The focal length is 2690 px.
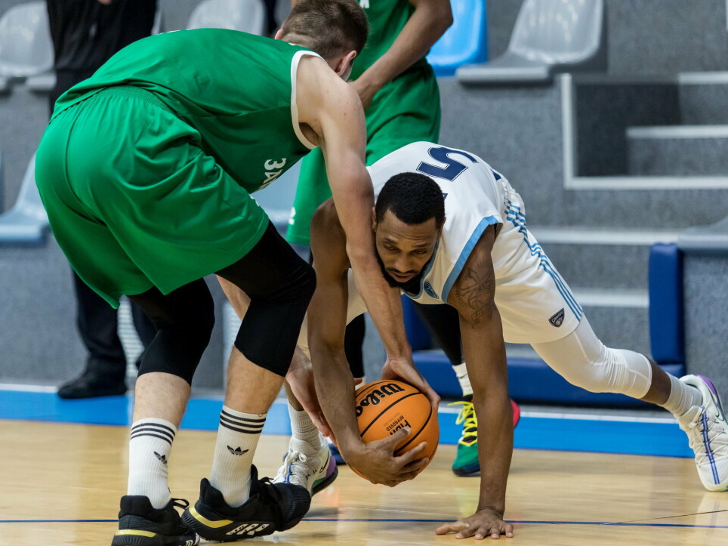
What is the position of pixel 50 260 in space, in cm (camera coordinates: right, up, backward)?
(-147, 6, -1256)

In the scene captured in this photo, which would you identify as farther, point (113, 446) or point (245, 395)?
point (113, 446)

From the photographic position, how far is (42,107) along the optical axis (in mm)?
13594

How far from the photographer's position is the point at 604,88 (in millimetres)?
12023

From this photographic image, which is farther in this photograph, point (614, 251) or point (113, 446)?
point (614, 251)

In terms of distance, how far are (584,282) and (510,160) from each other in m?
0.65

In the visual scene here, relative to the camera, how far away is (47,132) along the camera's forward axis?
5.35 meters

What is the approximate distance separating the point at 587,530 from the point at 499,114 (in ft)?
18.9

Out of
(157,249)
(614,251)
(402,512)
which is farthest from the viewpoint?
(614,251)

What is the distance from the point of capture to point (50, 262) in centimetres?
1256

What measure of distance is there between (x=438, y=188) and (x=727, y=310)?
452cm

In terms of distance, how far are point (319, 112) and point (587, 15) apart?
6.77 metres

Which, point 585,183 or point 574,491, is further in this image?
point 585,183

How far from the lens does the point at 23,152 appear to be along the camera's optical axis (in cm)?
1383

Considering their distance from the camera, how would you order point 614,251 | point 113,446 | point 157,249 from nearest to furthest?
point 157,249 → point 113,446 → point 614,251

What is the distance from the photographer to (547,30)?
1217cm

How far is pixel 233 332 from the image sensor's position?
11499 millimetres

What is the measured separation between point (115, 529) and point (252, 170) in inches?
35.1

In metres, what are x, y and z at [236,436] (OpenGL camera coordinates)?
(-0.26, -0.33, -5.44)

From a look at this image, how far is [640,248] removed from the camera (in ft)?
35.7

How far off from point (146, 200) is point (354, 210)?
473 millimetres

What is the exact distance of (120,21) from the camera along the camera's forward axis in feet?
37.1

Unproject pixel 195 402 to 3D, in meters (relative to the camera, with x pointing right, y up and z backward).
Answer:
(-0.69, -0.53, -11.02)
